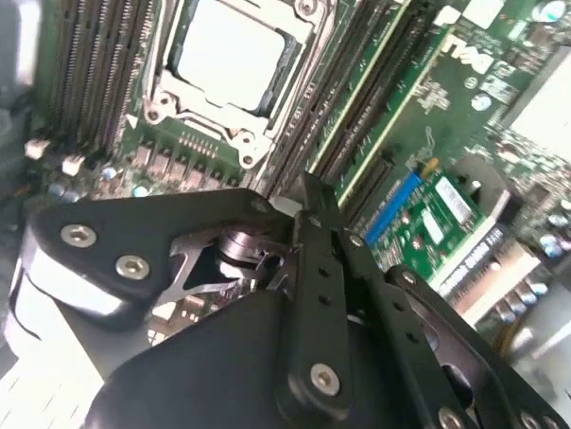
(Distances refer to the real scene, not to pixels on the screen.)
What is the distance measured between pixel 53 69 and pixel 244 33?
0.345 ft

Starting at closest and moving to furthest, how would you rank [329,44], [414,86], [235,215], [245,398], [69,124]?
[245,398]
[235,215]
[414,86]
[329,44]
[69,124]

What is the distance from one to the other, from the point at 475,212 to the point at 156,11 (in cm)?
16.9

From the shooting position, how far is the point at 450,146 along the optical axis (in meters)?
0.200

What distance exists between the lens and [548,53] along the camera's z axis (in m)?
0.174

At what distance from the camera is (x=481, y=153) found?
200 millimetres

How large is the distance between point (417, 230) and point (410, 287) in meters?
0.071

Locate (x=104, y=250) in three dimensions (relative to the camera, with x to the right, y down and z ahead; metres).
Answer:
(-0.036, 0.007, 0.075)

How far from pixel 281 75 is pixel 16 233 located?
0.655 feet

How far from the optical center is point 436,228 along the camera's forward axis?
168 millimetres

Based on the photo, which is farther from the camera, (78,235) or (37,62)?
(37,62)

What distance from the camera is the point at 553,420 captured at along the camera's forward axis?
0.086 m

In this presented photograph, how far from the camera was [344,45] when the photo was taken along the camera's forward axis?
0.178 meters

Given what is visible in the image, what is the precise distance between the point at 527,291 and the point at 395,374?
20.5 centimetres

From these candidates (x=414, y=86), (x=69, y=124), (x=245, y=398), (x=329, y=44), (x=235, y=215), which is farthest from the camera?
(x=69, y=124)

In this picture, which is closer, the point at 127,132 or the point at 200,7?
the point at 200,7

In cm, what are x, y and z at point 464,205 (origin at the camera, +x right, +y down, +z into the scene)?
(7.5, -0.4, 15.6)

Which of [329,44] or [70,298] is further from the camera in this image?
[329,44]

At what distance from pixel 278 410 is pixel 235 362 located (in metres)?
0.012

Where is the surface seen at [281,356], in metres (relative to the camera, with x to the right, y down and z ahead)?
(-0.001, 0.027, 0.072)

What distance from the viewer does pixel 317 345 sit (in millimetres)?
72

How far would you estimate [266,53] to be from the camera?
177 millimetres

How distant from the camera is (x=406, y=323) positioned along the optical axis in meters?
0.091
